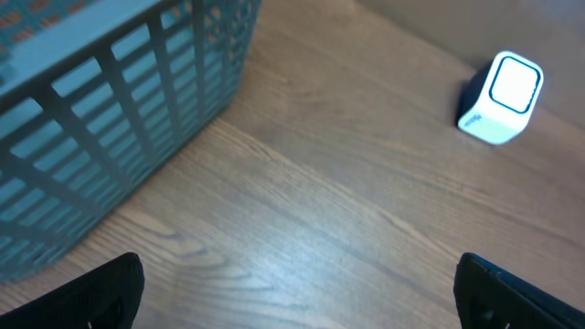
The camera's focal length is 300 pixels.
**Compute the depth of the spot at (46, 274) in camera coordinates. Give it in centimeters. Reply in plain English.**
The spot at (46, 274) is at a depth of 31.7 cm.

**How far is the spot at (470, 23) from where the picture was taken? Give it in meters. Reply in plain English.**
Relative to the camera, the spot at (470, 23) sits at a depth of 0.535 m.

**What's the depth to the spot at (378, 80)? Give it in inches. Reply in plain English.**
The z-distance from the camera to the spot at (378, 80) is 20.5 in.

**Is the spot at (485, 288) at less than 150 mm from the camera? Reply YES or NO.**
YES

